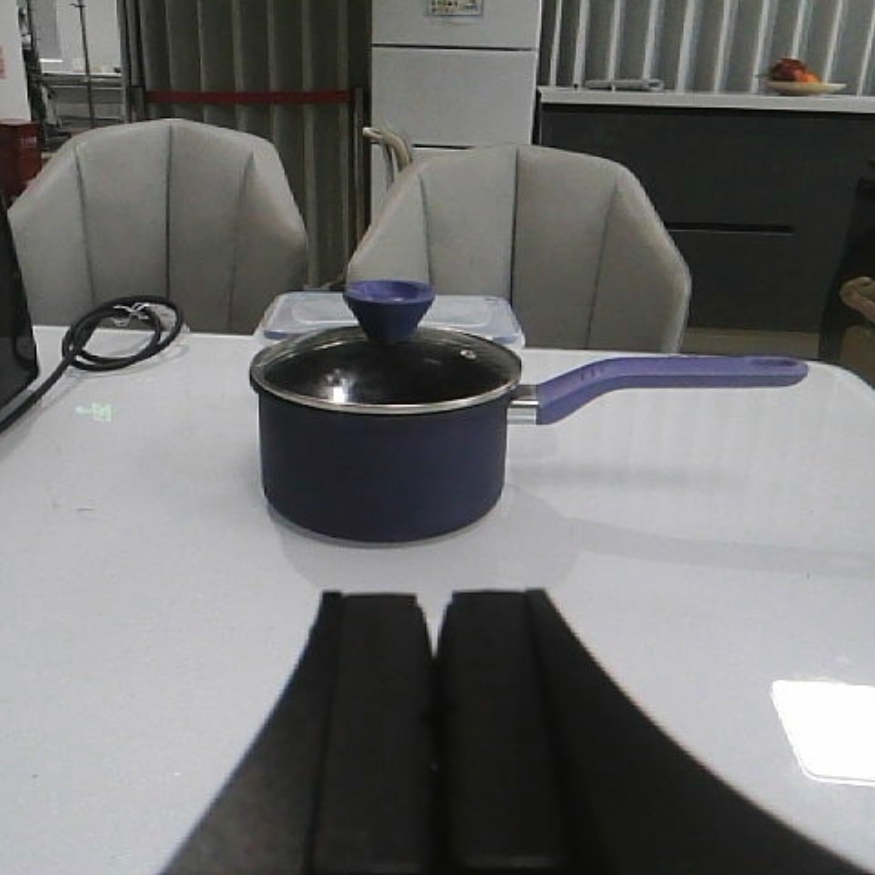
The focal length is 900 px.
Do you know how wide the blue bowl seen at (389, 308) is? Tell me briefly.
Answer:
The span of the blue bowl seen at (389, 308) from edge to edge is 4.5 centimetres.
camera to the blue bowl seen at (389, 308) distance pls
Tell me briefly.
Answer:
The camera sees the blue bowl seen at (389, 308) at a depth of 54.5 centimetres.
